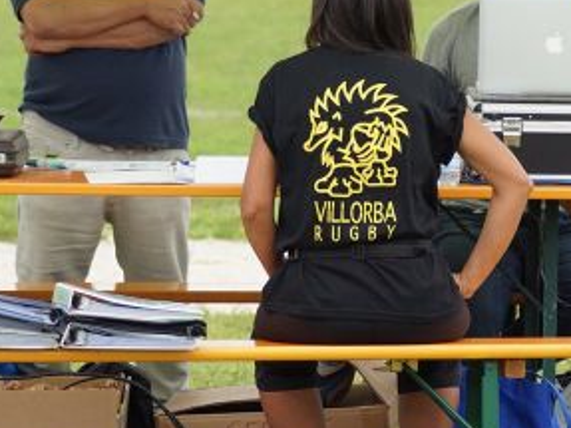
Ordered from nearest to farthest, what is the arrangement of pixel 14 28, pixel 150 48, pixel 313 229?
pixel 313 229, pixel 150 48, pixel 14 28

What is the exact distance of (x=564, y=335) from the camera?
13.4 metres

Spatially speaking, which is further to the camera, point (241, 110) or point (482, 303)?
point (241, 110)

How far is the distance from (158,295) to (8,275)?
5.51 meters

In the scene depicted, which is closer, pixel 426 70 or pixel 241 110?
pixel 426 70

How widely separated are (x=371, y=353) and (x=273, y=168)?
543 millimetres

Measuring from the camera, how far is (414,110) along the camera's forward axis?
11360 mm

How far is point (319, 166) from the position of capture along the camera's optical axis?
11337 millimetres

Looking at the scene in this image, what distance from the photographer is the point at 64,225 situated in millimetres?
14296

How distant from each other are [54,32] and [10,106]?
18459 mm

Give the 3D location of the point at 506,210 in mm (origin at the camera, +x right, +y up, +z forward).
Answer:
(566, 10, 11616)

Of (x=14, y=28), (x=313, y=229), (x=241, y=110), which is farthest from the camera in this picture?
(x=14, y=28)

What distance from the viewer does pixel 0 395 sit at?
493 inches

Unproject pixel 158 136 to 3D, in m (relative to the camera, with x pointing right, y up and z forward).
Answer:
(-0.40, 0.24, 14.19)

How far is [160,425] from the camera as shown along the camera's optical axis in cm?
1294

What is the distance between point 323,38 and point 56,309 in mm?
976

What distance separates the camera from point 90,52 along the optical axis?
14.1m

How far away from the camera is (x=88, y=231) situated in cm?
1436

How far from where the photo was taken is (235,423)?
1305 centimetres

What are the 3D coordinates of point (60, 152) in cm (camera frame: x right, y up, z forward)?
(-70, 19, 1413)

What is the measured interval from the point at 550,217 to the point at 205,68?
2477 centimetres

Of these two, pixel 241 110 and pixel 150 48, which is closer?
pixel 150 48

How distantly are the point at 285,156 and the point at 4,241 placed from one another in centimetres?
1025
